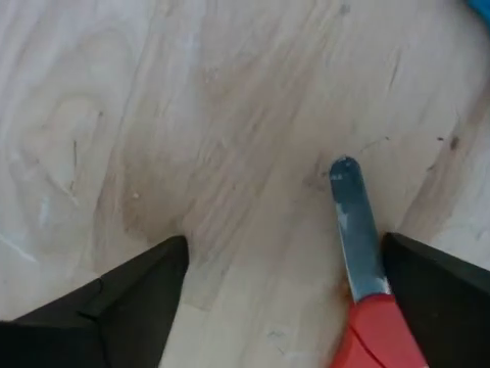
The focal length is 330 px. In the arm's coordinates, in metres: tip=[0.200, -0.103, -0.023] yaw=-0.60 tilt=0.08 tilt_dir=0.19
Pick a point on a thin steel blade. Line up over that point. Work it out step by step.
Thin steel blade: at (357, 230)
Going straight down, the gripper lands at: (281, 245)
Offset right in the picture ≈ 0.020 m
Offset up in the picture ≈ 0.011 m
Picture right, in the arm's axes = (cos(yaw), sin(yaw)) = (cos(-0.60), sin(-0.60)) = (0.825, -0.565)
Picture up, in the arm's axes = (-sin(yaw), cos(yaw)) = (0.565, 0.825)
Move = offset right × picture right + offset up × picture up = 0.020 × (0.825, -0.565) + 0.011 × (0.565, 0.825) = (0.023, -0.002) m
Goal = tip + move = (0.200, -0.103) + (0.023, -0.002) = (0.223, -0.105) m
Distance to move = √(0.023² + (-0.002)²) = 0.023 m
Lined up already (within 0.02 m)? 0.023 ≥ 0.02, so no
